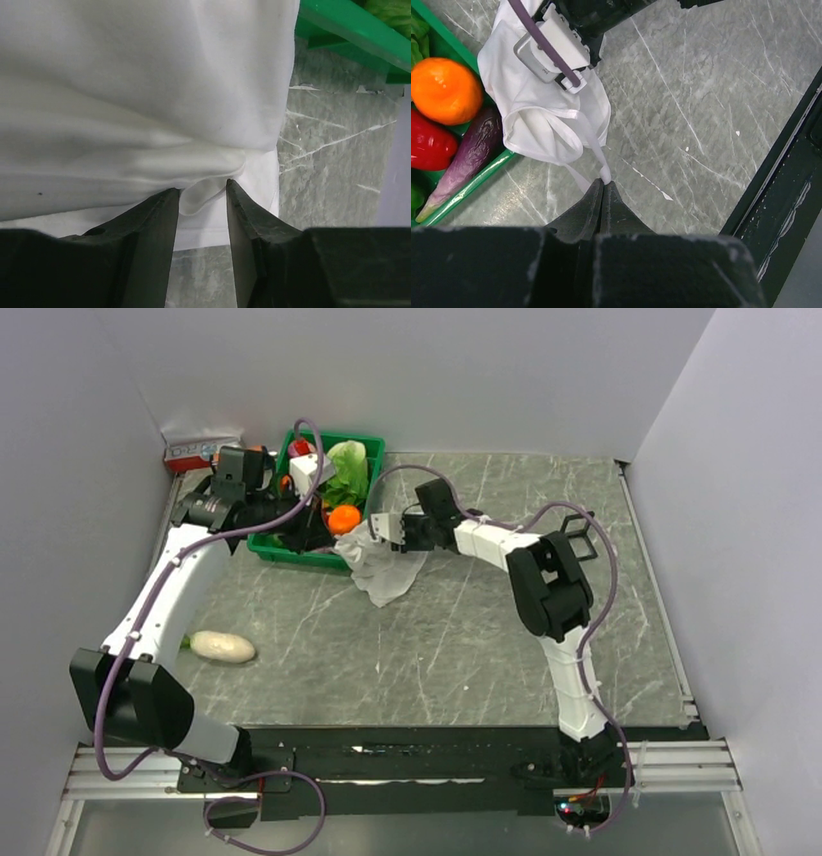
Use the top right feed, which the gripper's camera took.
- Q: distance between the red pepper located at [427, 144] and the purple eggplant located at [472, 150]?
[a] 0.023 m [b] 0.046 m
- [b] 0.046 m
- What depth would a depth sensor at the camera report for the purple eggplant located at [472, 150]?
[a] 0.310 m [b] 0.091 m [c] 0.049 m [d] 0.168 m
- [a] 0.310 m
- Compute the depth of the red pepper located at [427, 144] in camera coordinates.
[a] 0.072 m [b] 0.288 m [c] 0.144 m [d] 0.576 m
- [b] 0.288 m
- In this photo, does point [422, 246] lie less than 0.018 m from the point the shot was taken from?
[a] No [b] Yes
- [a] No
- Is point [547, 153] at less than 0.1 m from the camera?
[a] Yes [b] No
- [b] No
- From this vantage point, how far off is point [774, 38]?
[a] 0.865 m [b] 0.488 m [c] 1.533 m
- [b] 0.488 m
